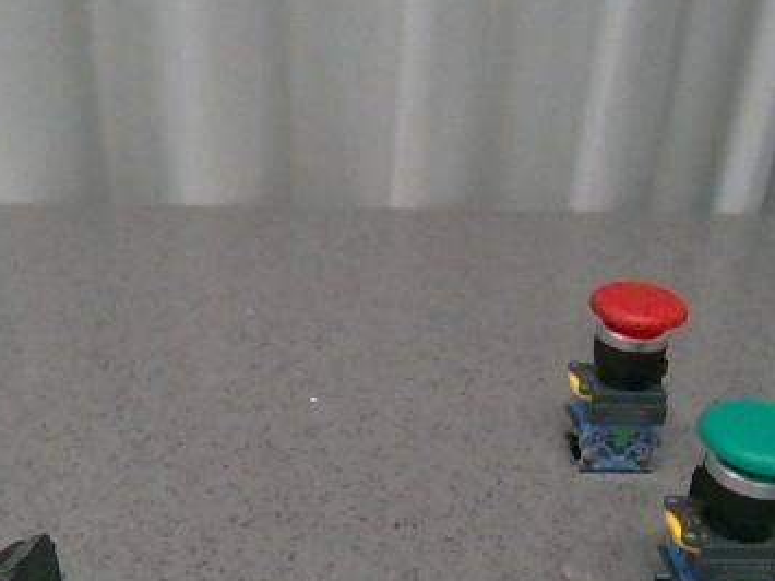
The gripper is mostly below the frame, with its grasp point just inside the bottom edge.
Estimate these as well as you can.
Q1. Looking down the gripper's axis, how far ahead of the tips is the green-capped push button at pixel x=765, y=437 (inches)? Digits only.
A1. 5.4

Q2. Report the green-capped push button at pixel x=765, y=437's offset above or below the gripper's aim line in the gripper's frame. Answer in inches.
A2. down by 3.0

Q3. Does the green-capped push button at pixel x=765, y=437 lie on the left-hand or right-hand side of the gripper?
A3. right

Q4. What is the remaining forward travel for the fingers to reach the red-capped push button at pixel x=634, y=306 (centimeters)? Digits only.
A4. 22.9

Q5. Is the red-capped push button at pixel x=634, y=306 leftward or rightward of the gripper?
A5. right

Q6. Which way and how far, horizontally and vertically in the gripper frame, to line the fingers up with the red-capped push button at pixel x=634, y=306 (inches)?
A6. right by 4.4, down by 3.1

